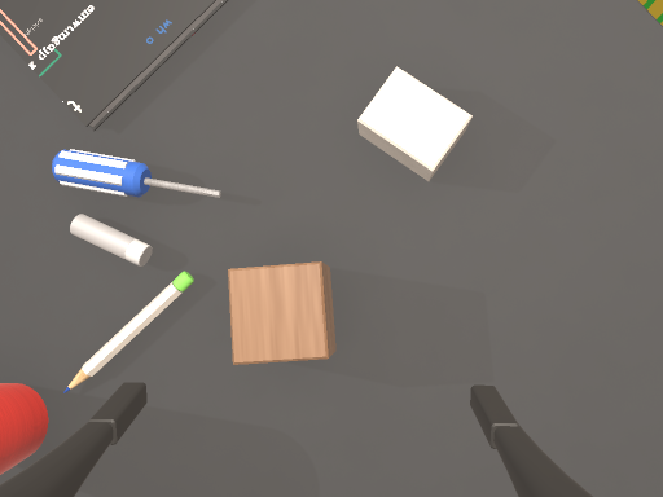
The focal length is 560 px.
- Using depth, how far is the screwdriver at pixel (112,175) from the battery at pixel (110,240), in cm? A rough figure will do. Number only.
= 4
- is the block at pixel (281,313) more distant from the lens than the screwdriver at pixel (112,175)
Reply YES or NO.
= NO
- For the log: distance between the pencil at pixel (132,329) and pixel (365,425), in cm? A rough figure will do. Number only.
= 15
- What's the depth to the pencil at pixel (132,329), in cm? A rough figure will do. Number only.
= 34
- Roughly how far is pixel (418,379) from the block at pixel (281,313) in the actual scene, in cm? A rough figure will do. Number only.
= 10
